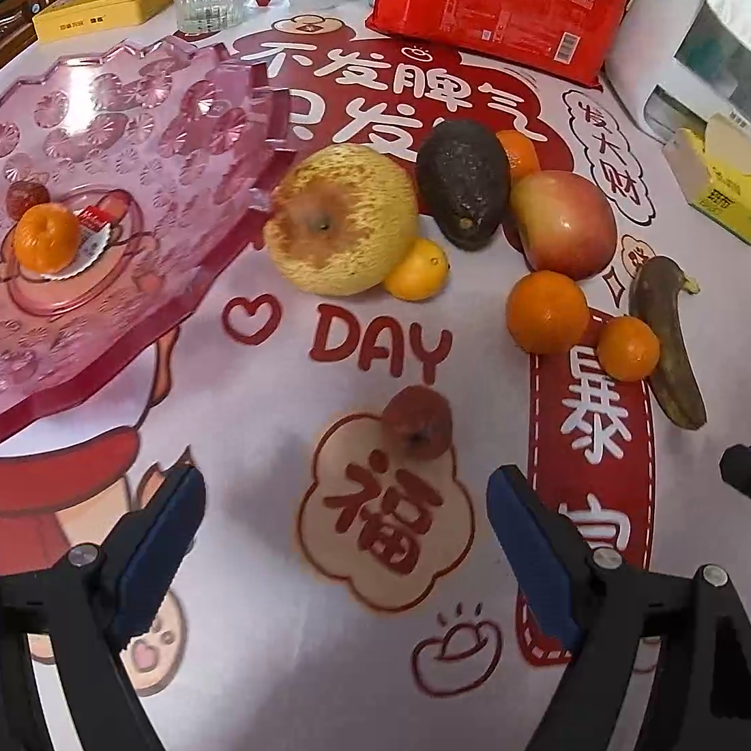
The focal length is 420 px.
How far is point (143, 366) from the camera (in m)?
0.191
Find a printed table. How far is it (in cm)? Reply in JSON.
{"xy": [275, 683], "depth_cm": 14.2}
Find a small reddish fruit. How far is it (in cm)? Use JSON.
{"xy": [419, 420], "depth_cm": 17.0}
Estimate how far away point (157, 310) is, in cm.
12.7
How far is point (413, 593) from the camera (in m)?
0.164
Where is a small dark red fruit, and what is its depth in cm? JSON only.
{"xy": [20, 198], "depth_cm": 19.0}
